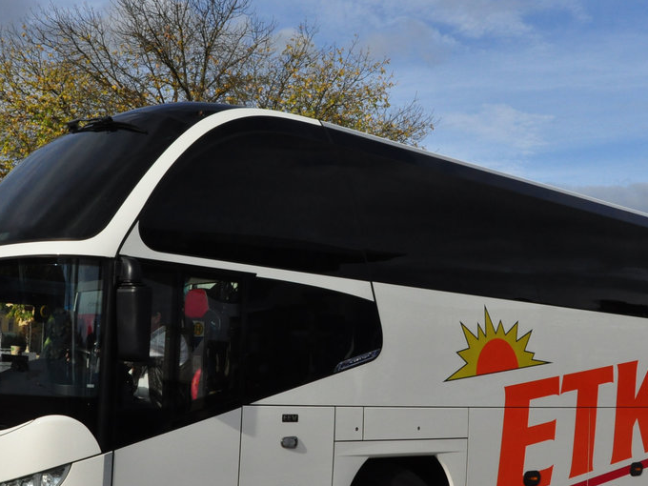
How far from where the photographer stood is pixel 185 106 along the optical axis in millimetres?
6993

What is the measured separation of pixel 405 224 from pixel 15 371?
312 centimetres

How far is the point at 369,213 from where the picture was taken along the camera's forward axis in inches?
290

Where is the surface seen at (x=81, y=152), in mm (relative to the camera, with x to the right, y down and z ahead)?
(-1666, -619, 6750)

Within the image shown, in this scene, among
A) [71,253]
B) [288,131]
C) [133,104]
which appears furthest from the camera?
[133,104]

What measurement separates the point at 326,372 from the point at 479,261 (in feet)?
6.42

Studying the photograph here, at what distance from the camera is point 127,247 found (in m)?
5.94

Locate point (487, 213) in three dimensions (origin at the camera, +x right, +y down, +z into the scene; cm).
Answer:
(141, -25, 838)

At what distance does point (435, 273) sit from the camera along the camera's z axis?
7.71 meters

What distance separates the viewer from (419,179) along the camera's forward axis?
313 inches

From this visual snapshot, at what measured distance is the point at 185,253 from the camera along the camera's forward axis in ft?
20.3

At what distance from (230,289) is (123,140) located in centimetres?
127

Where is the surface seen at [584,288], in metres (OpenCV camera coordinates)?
(2.46, 0.43, 9.11)

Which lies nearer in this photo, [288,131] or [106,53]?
[288,131]

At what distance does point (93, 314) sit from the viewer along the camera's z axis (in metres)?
5.86

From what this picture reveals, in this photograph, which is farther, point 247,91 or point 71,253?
point 247,91

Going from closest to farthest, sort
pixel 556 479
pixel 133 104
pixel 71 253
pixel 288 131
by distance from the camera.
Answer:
pixel 71 253 → pixel 288 131 → pixel 556 479 → pixel 133 104

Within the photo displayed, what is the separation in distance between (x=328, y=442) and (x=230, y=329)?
1.14 m

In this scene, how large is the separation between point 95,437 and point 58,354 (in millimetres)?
550

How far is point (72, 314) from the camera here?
5.89 metres

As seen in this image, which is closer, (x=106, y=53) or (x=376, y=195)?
(x=376, y=195)

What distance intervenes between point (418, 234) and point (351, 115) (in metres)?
14.2

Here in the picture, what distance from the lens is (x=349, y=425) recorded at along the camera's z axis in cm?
695
